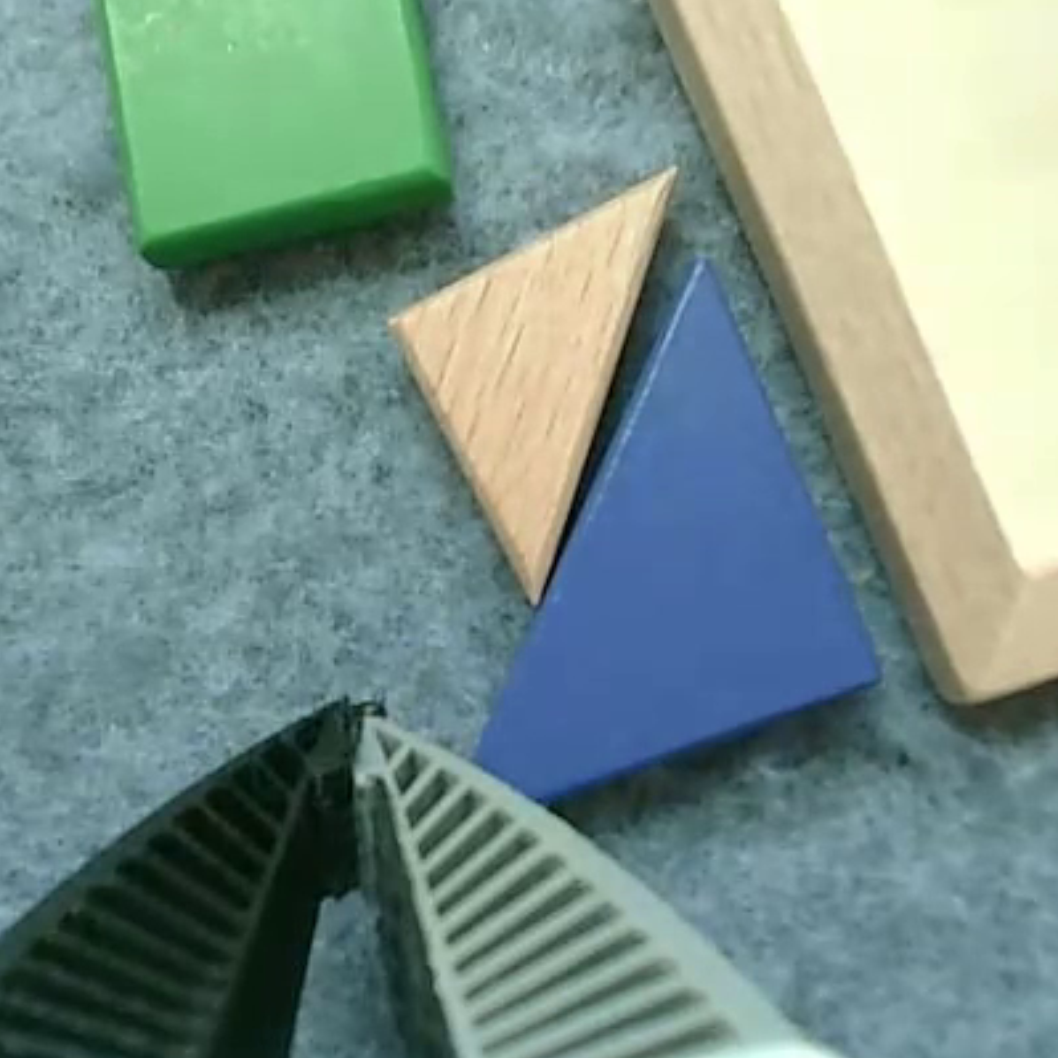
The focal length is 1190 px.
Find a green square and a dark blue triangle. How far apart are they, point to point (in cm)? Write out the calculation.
Green square: pixel (271, 83), depth ≈ 12.9 cm
Dark blue triangle: pixel (690, 566), depth ≈ 12.0 cm
Gap across the image ≈ 6.7 cm
Depth gap = 12.9 − 12.0 = 0.9 cm
Straight-line distance = √(gap across the image² + depth gap²) = √(6.7² + 0.9²) = 6.8 cm
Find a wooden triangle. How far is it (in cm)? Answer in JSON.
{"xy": [536, 364], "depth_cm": 12.4}
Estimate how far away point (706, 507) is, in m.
0.12
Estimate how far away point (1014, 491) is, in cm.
12.2
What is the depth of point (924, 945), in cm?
12.4
